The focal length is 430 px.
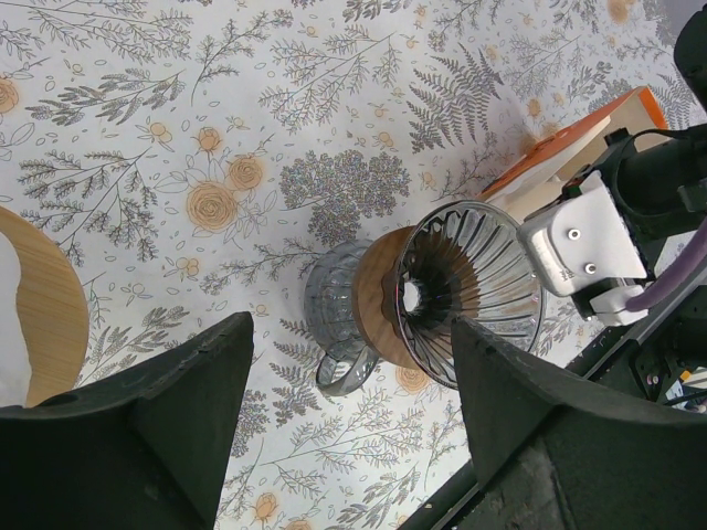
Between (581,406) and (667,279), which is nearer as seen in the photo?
(581,406)

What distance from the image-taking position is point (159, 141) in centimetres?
33.6

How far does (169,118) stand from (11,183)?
0.12 m

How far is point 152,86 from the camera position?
337 mm

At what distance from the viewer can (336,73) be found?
1.324ft

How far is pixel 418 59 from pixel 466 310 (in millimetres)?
283

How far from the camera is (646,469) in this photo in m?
0.05

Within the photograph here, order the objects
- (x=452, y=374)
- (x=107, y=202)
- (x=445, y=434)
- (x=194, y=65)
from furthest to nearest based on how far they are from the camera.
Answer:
1. (x=445, y=434)
2. (x=194, y=65)
3. (x=107, y=202)
4. (x=452, y=374)

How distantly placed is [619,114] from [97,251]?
449mm

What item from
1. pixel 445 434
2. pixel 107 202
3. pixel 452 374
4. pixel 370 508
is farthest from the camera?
pixel 445 434

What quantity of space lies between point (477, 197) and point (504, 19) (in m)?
0.22

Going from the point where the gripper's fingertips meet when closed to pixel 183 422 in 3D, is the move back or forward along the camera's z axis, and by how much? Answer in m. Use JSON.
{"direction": "back", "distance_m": 0.058}

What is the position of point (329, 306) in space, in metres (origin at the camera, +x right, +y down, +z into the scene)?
(-0.020, 0.029, 0.333)

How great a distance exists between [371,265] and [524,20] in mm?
417

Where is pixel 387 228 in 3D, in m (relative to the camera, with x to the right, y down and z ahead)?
(0.031, -0.039, 0.414)

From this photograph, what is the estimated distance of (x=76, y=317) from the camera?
0.18m

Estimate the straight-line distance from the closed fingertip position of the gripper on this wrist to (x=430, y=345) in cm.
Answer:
12.8

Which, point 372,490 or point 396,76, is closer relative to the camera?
point 372,490

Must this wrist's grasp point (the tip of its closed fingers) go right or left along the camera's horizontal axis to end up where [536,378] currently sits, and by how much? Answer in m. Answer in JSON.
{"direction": "right", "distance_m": 0.040}

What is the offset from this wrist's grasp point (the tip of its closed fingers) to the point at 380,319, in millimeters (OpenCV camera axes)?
(19, 14, 135)

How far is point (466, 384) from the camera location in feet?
0.42

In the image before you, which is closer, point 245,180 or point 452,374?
point 452,374

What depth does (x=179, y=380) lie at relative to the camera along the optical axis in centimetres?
8.9

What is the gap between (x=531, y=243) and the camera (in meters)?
0.22

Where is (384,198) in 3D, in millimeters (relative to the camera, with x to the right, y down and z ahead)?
(29, -68, 416)

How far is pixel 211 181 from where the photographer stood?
35.0 cm

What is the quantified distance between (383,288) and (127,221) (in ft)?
0.66
